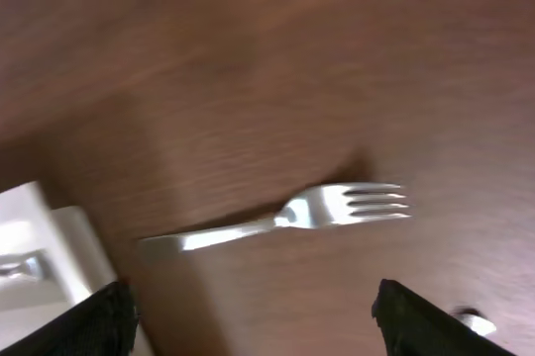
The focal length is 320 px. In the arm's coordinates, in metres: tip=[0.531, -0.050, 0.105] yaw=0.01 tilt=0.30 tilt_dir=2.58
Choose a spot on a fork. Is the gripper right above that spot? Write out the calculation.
Fork: pixel (347, 203)
Where the gripper would land: (301, 188)
Offset right in the image ≈ 0.028 m
Offset up in the image ≈ -0.006 m
Image right, in the arm's axes = (cos(yaw), sin(yaw)) = (cos(0.01), sin(0.01)) = (1.000, 0.010)
Image up, in the arm's axes = (-sin(yaw), cos(yaw)) = (-0.010, 1.000)
Move = offset right × image right + offset up × image up = 0.028 × (1.000, 0.010) + (-0.006) × (-0.010, 1.000) = (0.028, -0.006) m
Target = tip + move = (0.531, -0.050) + (0.028, -0.006) = (0.559, -0.056) m
Distance to move = √(0.028² + (-0.006)²) = 0.029 m
Lined up (within 0.02 m)? 0.029 ≥ 0.02, so no
